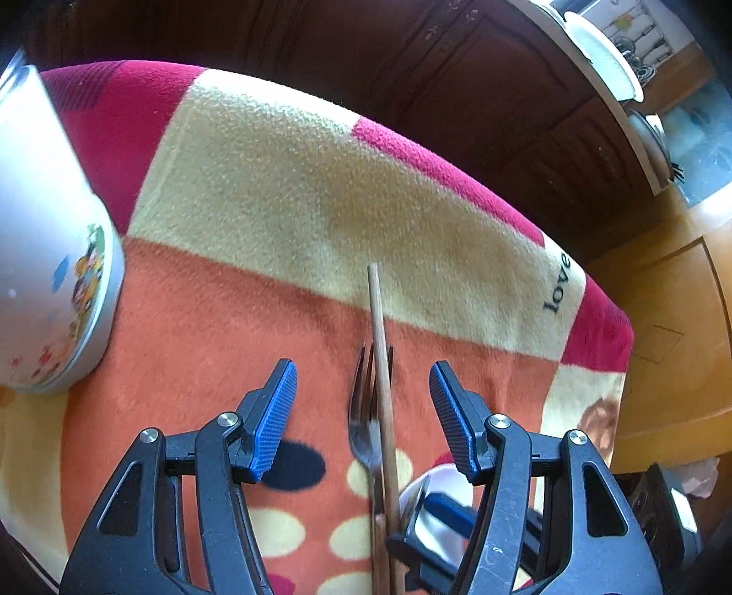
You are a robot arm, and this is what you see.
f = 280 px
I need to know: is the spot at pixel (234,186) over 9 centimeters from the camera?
Yes.
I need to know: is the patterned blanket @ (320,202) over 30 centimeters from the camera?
No.
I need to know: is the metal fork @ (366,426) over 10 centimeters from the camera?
Yes.
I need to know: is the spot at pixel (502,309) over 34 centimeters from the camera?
No.
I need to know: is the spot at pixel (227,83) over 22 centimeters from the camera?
No.
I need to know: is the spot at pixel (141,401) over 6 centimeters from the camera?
Yes.
